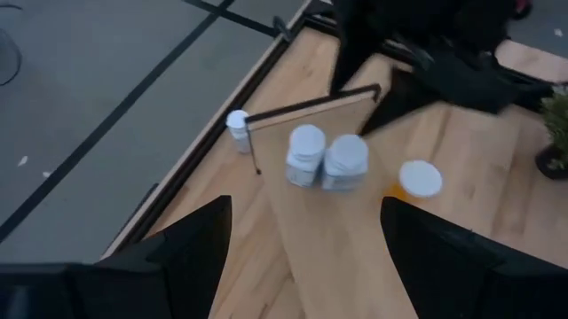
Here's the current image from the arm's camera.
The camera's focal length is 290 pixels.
Query: What depth would a depth sensor at the camera report for pixel (504,120)? (in m) Round it.
Result: 0.6 m
Query: Where along the depth axis is pixel (67,141), counting from the camera? (in m) Round it.
Result: 1.5 m
Query: what is the distance from camera to pixel (45,79) minus the distance to pixel (74,204)
(in m) Round it.
Result: 0.3 m
Query: In this picture, how far from the camera is pixel (128,124)? (in m) Round it.
Result: 1.6 m
Query: What's the distance between pixel (45,79) and pixel (67,141)? (in m) Round it.
Result: 0.5 m
